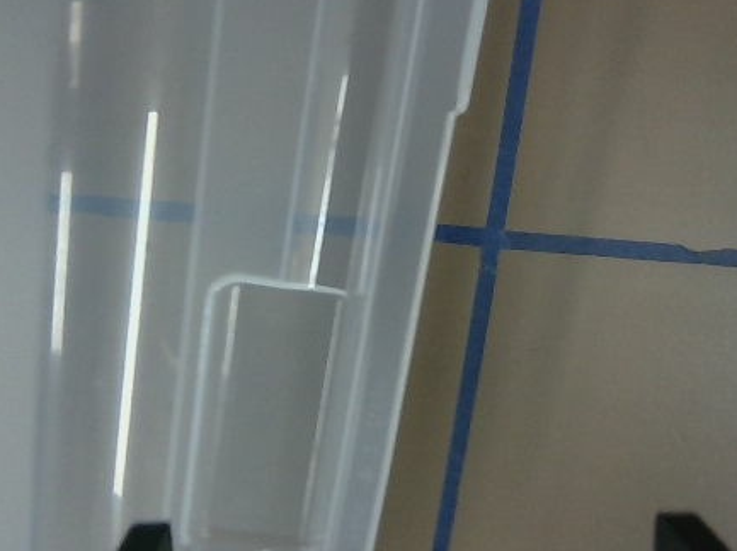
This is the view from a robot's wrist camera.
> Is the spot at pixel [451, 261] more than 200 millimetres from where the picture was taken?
Yes
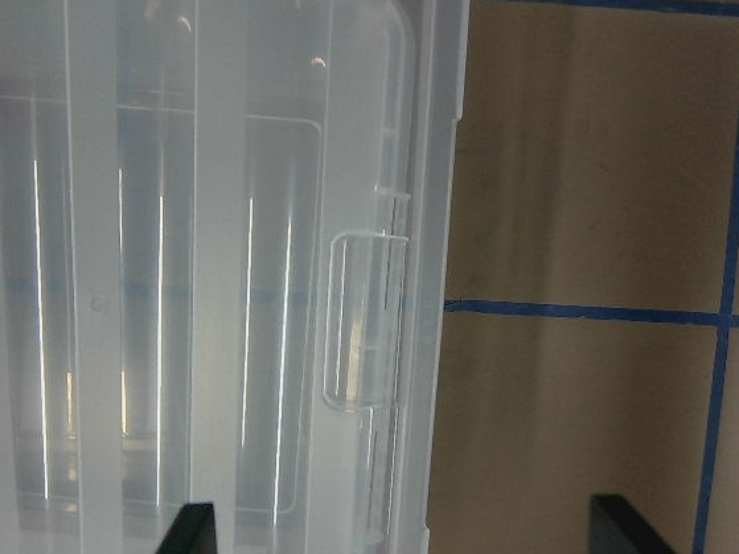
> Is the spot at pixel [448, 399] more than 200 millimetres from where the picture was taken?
Yes
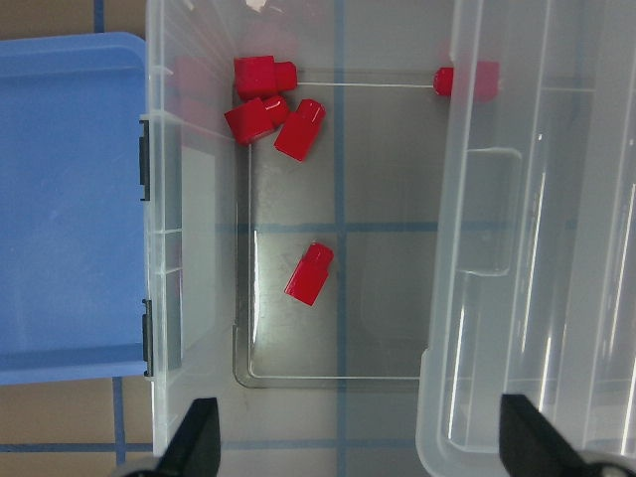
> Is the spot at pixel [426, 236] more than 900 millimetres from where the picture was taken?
No
